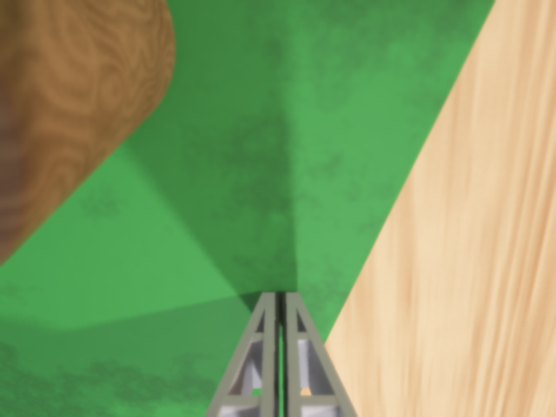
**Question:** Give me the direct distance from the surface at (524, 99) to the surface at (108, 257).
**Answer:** approximately 0.116 meters

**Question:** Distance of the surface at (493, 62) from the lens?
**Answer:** approximately 0.097 meters

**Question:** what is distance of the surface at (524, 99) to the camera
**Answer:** approximately 0.101 meters

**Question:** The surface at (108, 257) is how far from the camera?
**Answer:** approximately 0.124 meters

